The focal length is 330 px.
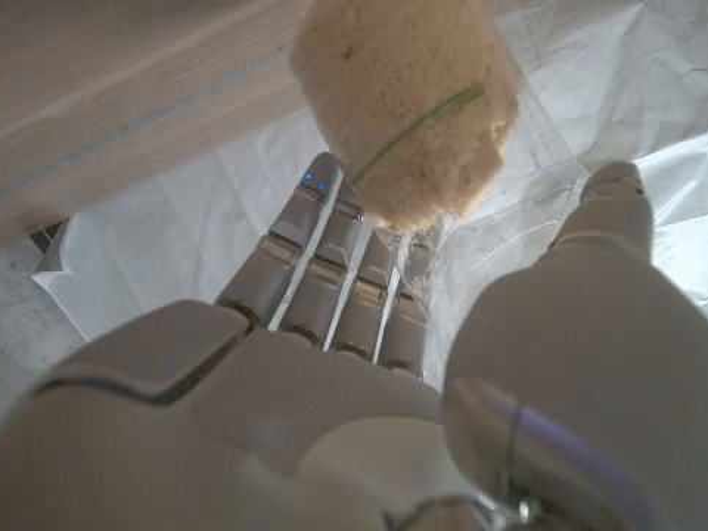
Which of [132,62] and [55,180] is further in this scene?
[55,180]

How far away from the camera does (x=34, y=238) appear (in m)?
0.582

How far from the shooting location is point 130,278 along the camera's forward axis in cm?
59.7

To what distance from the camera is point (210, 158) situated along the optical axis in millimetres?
535

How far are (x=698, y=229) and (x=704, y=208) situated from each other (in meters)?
0.033

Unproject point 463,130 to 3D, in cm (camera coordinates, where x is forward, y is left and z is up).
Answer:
(9.5, -3.2, 3.6)

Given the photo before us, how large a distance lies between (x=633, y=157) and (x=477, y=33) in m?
0.543

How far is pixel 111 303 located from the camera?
0.611 metres

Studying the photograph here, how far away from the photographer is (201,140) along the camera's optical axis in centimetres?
42.5

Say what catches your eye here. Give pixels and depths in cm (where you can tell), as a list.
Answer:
- sugar cup (483, 223)
- pale brown sugar (409, 103): 9.5 cm

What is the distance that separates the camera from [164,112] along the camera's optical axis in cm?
28.2

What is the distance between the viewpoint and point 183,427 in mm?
56

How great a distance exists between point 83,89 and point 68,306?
0.575 meters

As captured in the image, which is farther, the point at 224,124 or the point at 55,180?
the point at 224,124

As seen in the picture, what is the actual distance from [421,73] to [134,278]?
2.130 ft

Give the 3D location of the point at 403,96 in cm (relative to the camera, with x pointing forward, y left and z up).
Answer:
(9.5, -1.4, 4.5)

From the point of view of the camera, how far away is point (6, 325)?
559 mm

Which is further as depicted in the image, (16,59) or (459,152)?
(16,59)
